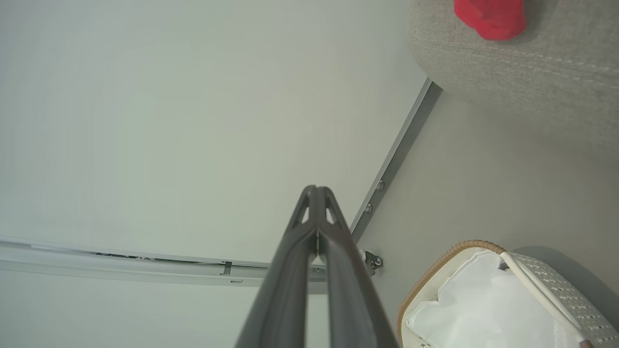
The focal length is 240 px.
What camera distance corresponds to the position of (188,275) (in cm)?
74.1

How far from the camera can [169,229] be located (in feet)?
2.488

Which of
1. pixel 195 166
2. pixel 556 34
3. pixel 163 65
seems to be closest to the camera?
pixel 556 34

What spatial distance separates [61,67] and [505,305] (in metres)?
0.973

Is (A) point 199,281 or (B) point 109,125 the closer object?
(B) point 109,125

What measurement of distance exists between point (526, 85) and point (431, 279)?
1.205 feet

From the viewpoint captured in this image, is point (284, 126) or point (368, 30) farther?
point (284, 126)

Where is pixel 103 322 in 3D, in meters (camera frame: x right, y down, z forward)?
(-0.520, 0.377, 0.572)

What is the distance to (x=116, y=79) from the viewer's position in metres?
0.519

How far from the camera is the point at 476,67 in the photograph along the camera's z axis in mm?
214

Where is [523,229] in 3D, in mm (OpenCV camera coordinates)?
(389, 101, 416)

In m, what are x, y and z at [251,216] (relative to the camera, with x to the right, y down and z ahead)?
(-0.190, 0.144, 0.786)

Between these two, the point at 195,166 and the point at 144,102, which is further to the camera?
the point at 195,166

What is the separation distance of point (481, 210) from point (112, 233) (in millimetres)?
1019

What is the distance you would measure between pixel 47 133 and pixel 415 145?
0.989 m

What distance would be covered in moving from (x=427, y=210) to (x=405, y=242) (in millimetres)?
125

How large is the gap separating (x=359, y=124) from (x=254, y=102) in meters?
0.293

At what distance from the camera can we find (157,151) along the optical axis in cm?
62.0

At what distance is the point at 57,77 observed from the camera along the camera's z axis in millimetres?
490

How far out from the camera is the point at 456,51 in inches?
9.04

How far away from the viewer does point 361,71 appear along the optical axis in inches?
23.46

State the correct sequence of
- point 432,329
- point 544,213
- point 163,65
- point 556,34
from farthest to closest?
point 163,65 > point 432,329 > point 544,213 > point 556,34

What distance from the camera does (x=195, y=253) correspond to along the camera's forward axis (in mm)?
832
